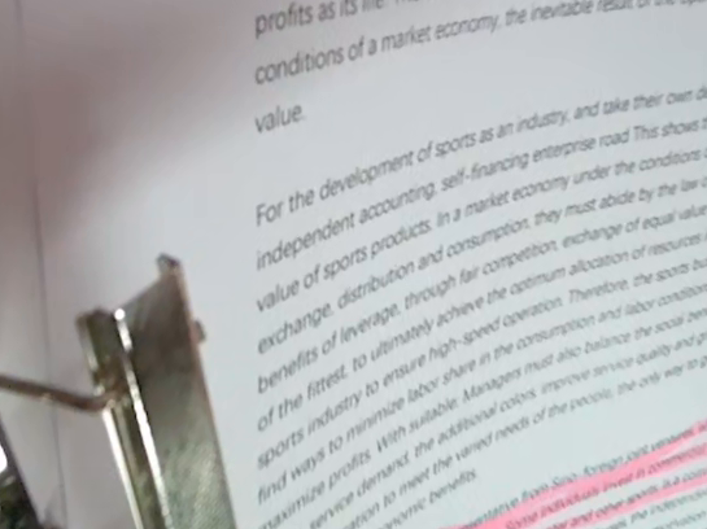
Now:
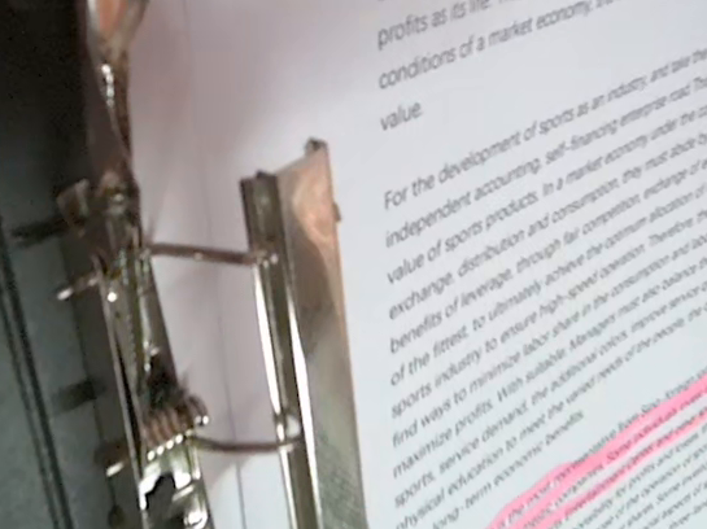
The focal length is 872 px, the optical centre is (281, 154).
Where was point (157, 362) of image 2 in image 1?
[7, 494]
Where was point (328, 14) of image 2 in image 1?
[189, 79]
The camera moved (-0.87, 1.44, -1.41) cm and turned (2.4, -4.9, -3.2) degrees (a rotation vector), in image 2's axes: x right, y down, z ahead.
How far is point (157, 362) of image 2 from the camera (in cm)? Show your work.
In image 1: (7, 494)
Lens distortion: small, but non-square pixels can throw off triangulation
Depth: about 11.7 cm
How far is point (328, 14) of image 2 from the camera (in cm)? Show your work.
In image 1: (189, 79)
Lens distortion: small, but non-square pixels can throw off triangulation
Depth: about 12.7 cm
